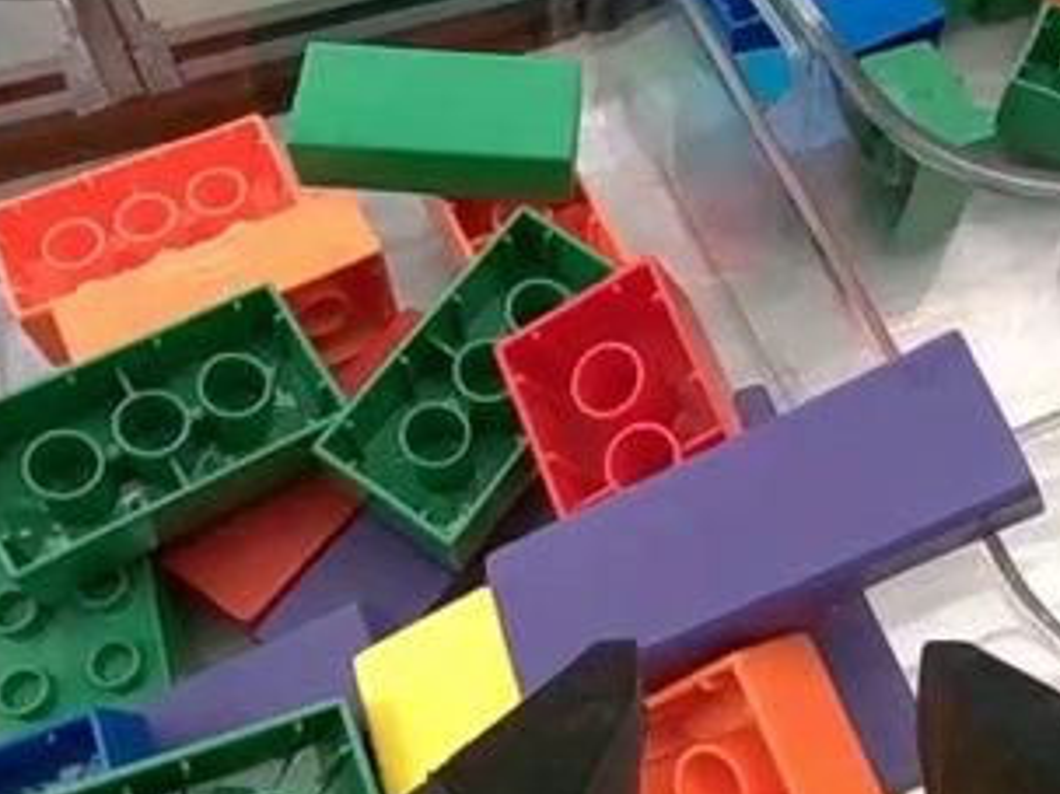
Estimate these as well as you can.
In image terms, the vertical direction the long red block located at 610,369 must move to reach the purple block located at 701,564 is down.
Horizontal centring requires the purple block located at 701,564 to move toward the left.
